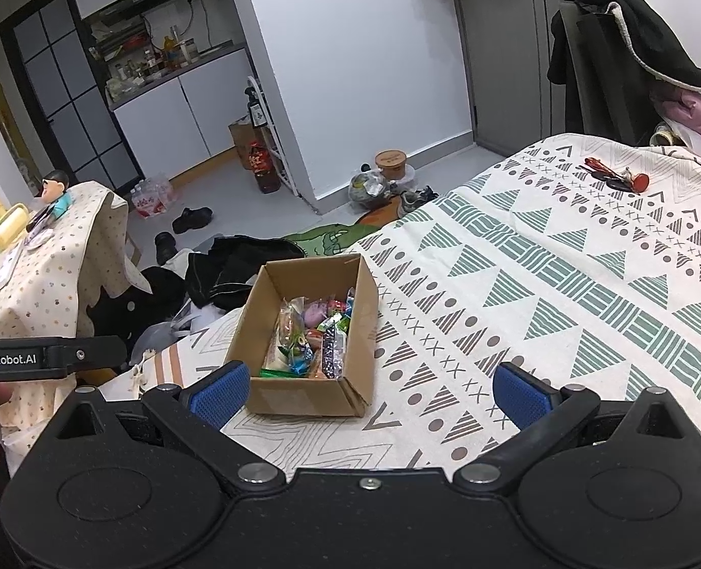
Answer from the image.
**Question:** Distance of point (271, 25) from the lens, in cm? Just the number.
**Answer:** 111.7

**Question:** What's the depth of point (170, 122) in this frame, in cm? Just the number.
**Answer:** 214.8

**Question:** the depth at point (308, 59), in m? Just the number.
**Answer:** 1.257

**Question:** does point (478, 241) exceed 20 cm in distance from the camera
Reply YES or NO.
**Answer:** YES

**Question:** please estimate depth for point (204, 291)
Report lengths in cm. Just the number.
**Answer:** 117.7

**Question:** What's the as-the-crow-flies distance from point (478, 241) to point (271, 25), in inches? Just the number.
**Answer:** 44.5

